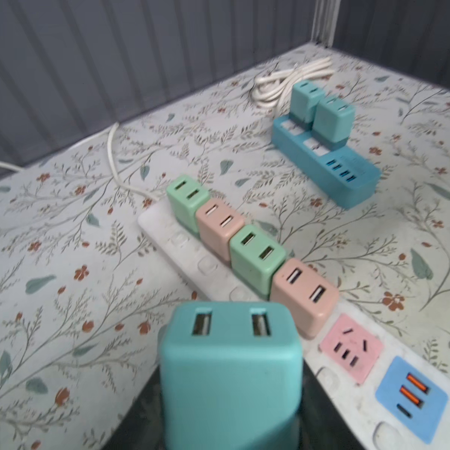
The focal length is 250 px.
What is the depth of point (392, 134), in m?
0.369
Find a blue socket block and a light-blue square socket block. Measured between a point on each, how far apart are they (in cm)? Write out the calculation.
Blue socket block: pixel (419, 416), depth ≈ 15.9 cm
Light-blue square socket block: pixel (231, 374), depth ≈ 6.9 cm
Difference in the image plane ≈ 14.0 cm
Depth difference = 15.9 − 6.9 = 9.0 cm
Total distance = √(difference in the image plane² + depth difference²) = √(14.0² + 9.0²) = 16.6 cm
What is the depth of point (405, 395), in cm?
16.6
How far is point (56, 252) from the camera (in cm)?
29.5
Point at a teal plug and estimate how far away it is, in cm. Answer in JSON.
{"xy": [189, 195], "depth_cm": 22.7}
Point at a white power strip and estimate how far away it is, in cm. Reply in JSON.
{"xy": [379, 430], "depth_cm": 15.7}
